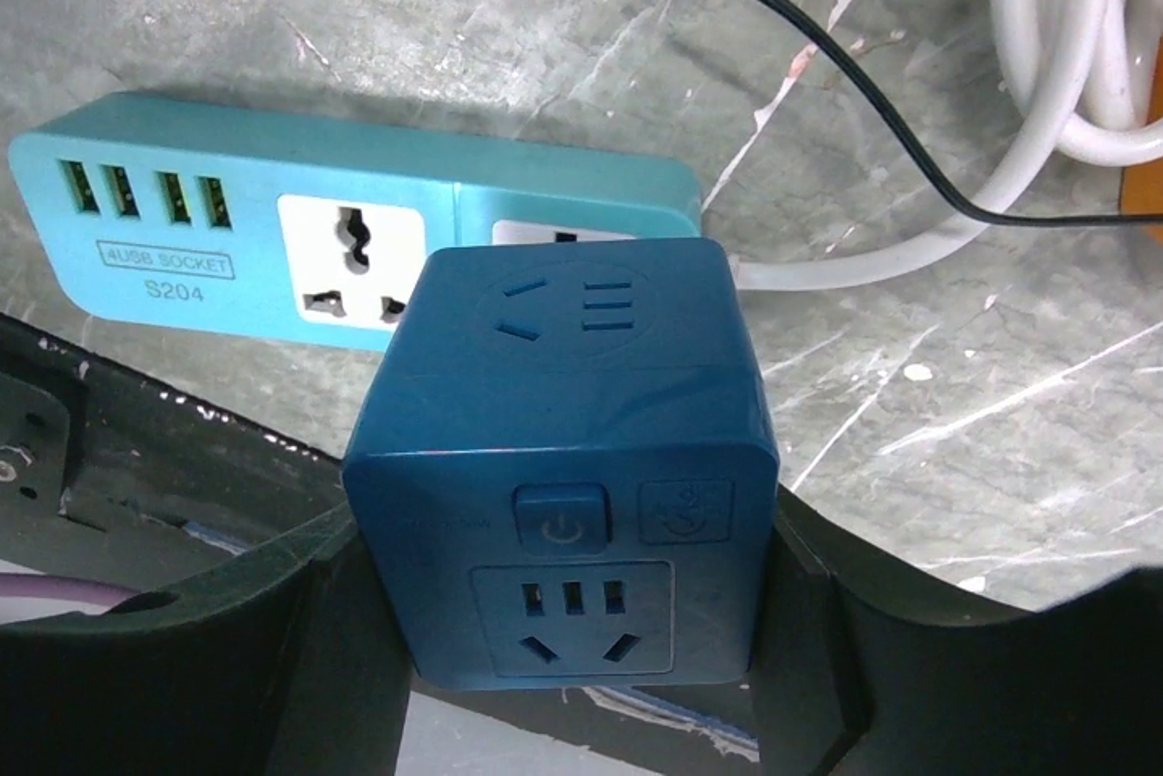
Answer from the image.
**For a robot that picked up the light blue power strip, which way would it carry it to reach the dark blue cube plug adapter, left or right in the frame?
Options: left | right**
right

**To bring the dark blue cube plug adapter over to the light blue power strip, does the robot need to move it down or up in the image?
Options: up | down**
up

**Is the dark blue cube plug adapter less broad than 13 centimetres?
Options: No | Yes**
Yes

**Against the light blue power strip, is the dark blue cube plug adapter nearer to or farther from the camera? Reply closer or farther.
Options: closer | farther**
closer

